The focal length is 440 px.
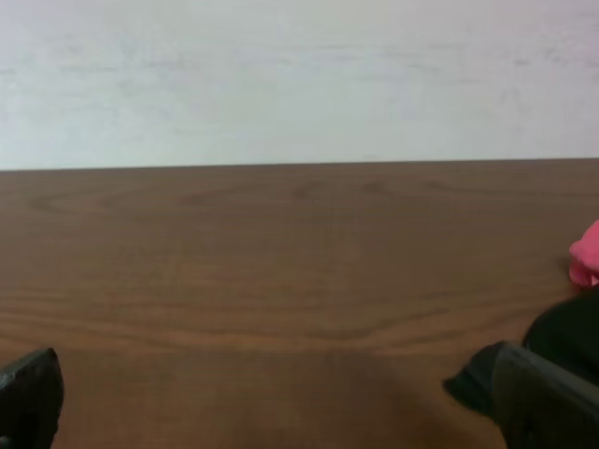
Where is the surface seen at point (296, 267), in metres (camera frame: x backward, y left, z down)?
(-0.407, 0.003, 0.039)

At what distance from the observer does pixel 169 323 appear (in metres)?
0.345

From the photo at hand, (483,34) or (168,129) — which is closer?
(483,34)

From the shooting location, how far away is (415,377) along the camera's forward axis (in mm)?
300

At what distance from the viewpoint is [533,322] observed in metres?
0.342

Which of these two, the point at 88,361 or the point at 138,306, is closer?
the point at 88,361

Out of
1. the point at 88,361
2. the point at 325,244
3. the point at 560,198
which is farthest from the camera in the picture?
the point at 560,198

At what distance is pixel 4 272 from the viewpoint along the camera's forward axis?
0.406m

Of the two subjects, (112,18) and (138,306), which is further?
(112,18)

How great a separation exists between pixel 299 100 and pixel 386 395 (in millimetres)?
400

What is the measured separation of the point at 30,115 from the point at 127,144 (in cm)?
13.8

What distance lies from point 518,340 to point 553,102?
15.11 inches

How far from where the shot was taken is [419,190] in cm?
53.6

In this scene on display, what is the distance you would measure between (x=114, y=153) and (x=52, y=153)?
93 millimetres

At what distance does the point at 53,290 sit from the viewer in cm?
38.1

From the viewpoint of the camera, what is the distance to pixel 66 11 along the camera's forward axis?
0.519 meters

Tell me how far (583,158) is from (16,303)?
27.18 inches

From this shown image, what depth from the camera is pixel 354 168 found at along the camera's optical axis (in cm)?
59.5

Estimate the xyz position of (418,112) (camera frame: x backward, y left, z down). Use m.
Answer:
(-0.583, -0.155, -0.146)

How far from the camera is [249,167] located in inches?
23.92

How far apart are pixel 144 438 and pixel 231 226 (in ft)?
0.813

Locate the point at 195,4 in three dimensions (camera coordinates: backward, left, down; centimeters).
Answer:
(-51.8, 12.6, -26.5)

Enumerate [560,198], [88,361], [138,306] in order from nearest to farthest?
[88,361]
[138,306]
[560,198]
